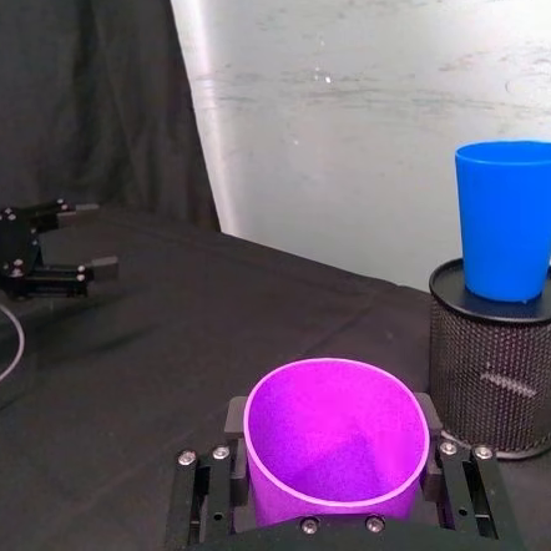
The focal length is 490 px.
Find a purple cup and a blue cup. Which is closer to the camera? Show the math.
Purple cup: pixel (335, 429), depth ≈ 16.7 cm
Blue cup: pixel (512, 183), depth ≈ 24.5 cm
Compare the depths: 16.7 < 24.5
Answer: purple cup
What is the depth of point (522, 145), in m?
0.292
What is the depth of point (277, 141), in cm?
97.1
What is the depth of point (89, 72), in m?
0.863
